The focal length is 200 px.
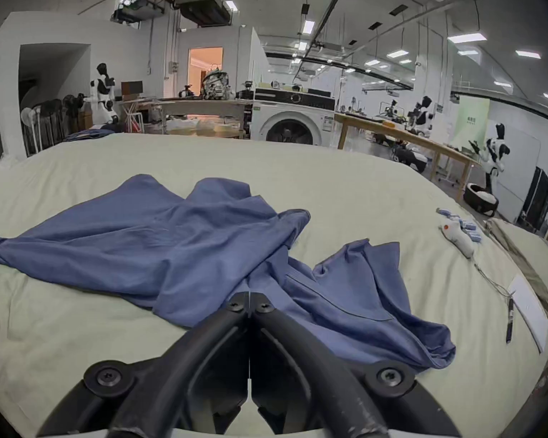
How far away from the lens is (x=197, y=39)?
13.760ft

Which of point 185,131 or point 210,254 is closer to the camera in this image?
point 210,254

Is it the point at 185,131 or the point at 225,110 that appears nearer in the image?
the point at 225,110

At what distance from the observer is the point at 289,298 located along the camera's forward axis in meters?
0.23

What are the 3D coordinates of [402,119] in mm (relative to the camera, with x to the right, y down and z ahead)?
(4069, -2919, 5012)

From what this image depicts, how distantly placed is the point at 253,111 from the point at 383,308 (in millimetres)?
1394

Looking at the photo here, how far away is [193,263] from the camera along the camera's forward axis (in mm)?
250

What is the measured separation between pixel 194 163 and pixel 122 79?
5.78 m

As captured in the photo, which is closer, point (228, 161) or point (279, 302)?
point (279, 302)

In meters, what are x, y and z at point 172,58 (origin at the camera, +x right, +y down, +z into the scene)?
(-2.896, -4.812, 4.258)

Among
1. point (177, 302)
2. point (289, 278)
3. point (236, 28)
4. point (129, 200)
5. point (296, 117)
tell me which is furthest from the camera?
point (236, 28)

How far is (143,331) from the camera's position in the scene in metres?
0.16

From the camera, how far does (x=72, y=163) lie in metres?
0.46

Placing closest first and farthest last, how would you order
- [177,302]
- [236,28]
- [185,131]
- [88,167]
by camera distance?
1. [177,302]
2. [88,167]
3. [185,131]
4. [236,28]

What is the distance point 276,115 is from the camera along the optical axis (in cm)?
129.8

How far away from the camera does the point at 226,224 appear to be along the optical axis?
1.092ft

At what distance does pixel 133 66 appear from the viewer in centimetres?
355.6

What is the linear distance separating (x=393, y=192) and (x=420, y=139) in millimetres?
1237

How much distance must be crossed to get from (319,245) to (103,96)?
423.5 centimetres

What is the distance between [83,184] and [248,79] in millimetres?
6226

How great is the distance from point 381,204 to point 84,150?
110.7 centimetres

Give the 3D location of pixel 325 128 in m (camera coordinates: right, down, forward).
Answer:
(0.386, -0.640, 1.342)

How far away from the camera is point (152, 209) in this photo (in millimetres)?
332
